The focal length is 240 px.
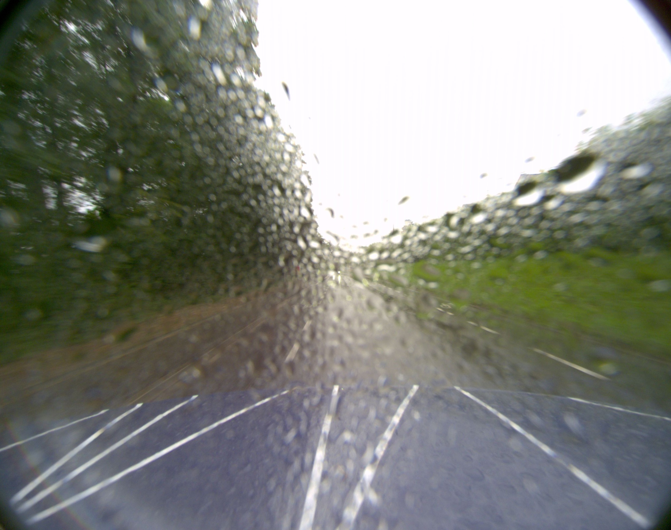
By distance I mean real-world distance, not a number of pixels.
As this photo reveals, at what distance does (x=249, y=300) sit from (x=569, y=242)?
12.9 meters

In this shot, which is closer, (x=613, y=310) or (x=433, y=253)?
(x=613, y=310)

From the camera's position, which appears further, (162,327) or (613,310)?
(162,327)

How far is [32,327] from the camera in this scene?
431cm

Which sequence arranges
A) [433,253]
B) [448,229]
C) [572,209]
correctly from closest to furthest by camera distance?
[572,209] < [448,229] < [433,253]

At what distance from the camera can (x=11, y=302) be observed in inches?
155

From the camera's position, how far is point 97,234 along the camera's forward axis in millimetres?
5609

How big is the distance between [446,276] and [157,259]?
12671mm

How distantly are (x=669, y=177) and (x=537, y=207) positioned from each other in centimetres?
359

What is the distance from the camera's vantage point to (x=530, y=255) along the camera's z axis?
407 inches

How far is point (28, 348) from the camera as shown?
13.2ft

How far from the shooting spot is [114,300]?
493 centimetres

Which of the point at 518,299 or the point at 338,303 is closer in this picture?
the point at 518,299

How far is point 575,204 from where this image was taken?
7.73 meters

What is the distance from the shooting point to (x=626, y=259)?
641 centimetres

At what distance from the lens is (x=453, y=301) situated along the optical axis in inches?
379

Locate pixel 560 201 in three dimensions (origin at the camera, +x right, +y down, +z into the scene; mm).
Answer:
(8067, -2364, 8484)

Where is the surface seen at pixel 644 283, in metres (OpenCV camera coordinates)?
(6.61, 0.34, 5.05)

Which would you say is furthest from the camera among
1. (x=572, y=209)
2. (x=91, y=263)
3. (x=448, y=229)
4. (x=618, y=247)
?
(x=448, y=229)

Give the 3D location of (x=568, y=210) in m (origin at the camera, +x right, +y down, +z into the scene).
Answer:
(7.95, -1.95, 8.07)

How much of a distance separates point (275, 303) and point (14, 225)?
717 cm

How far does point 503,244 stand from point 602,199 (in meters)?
4.53

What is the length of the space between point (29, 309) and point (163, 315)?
9.25ft
